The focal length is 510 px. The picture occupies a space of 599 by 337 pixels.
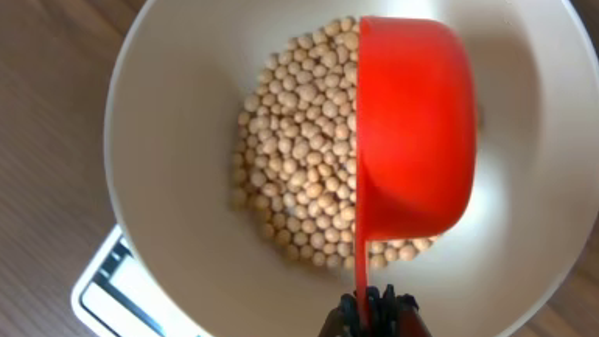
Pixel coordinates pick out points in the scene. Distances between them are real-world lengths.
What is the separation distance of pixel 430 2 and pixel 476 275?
11.5cm

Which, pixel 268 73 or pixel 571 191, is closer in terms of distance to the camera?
pixel 571 191

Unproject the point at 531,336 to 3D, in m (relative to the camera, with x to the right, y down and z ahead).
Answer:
(0.117, 0.085, 0.242)

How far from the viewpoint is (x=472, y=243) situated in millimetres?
203

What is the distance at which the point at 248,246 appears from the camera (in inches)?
8.60

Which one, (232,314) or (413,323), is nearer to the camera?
(413,323)

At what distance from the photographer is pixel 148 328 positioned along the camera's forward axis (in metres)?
0.257

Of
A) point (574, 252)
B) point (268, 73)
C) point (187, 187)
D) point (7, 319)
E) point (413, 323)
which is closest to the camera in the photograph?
point (413, 323)

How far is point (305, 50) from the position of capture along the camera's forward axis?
9.14 inches

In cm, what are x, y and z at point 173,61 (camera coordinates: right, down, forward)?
(-4.7, -4.1, 19.8)

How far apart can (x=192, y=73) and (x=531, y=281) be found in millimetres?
149

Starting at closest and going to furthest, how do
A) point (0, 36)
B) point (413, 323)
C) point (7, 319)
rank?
point (413, 323) → point (7, 319) → point (0, 36)

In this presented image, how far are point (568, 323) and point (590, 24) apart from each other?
0.524 ft

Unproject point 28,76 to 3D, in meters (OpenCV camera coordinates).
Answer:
(-0.151, -0.052, 0.302)

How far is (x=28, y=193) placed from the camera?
0.293 metres

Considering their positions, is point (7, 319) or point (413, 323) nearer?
point (413, 323)

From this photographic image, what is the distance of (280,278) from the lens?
213 millimetres

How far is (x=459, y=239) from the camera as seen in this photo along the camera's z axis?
0.689 ft

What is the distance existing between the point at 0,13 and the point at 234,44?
17.3 cm

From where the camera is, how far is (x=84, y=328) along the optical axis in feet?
0.915

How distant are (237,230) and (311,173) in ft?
0.132

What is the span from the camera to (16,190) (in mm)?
294
